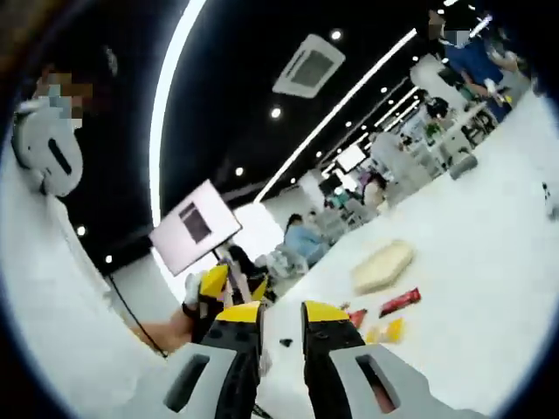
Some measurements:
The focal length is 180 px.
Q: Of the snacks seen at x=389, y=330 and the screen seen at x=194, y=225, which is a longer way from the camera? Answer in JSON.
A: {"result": "screen"}
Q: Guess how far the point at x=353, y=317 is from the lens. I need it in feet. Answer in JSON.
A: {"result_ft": 1}
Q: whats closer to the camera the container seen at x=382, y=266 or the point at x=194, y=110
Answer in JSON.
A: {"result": "container seen at x=382, y=266"}
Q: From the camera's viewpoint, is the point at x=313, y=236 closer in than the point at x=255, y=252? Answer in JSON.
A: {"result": true}
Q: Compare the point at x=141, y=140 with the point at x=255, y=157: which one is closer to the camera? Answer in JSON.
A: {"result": "point at x=141, y=140"}
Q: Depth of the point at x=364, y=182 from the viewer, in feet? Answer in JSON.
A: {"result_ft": 9}
